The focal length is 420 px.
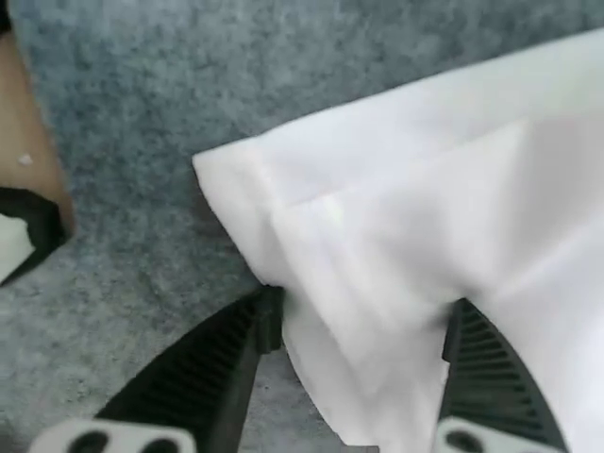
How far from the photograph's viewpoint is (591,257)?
0.10m

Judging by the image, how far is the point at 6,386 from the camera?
143 millimetres

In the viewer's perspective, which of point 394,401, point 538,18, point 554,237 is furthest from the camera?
point 394,401

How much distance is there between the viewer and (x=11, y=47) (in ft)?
0.29

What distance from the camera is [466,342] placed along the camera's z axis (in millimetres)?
99

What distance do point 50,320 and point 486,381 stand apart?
11.8 centimetres

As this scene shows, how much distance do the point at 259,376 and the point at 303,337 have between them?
0.081ft

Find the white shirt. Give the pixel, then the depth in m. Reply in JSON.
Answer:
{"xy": [425, 207], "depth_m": 0.100}

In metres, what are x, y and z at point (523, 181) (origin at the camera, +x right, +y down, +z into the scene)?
(0.047, -0.010, 0.096)

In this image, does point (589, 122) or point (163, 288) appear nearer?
point (589, 122)

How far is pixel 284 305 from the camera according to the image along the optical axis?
0.12 meters

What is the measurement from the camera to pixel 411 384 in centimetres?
12.6

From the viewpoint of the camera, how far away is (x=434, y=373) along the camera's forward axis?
123mm

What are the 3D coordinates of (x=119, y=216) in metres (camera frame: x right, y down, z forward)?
(-0.047, -0.003, 0.104)

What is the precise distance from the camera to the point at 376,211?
0.10m

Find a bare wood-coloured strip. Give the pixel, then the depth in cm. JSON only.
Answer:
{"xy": [23, 142], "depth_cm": 10.2}

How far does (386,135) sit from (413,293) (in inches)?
1.74

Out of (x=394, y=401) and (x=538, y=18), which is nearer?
(x=538, y=18)

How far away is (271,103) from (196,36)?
0.062ft
